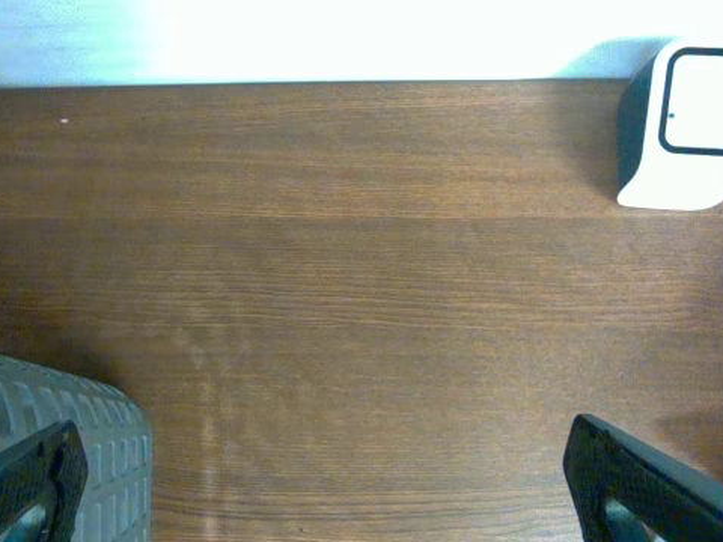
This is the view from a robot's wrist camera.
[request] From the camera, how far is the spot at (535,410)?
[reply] Its depth is about 43.3 centimetres.
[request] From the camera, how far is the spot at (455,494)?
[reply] Its depth is about 41.4 centimetres.
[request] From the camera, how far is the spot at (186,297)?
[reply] Its depth is about 45.0 centimetres.
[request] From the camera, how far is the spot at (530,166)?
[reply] Its depth is about 48.9 centimetres.
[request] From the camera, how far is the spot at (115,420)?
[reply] Its depth is about 34.5 centimetres.
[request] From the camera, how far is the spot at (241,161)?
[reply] Its depth is about 48.5 centimetres.
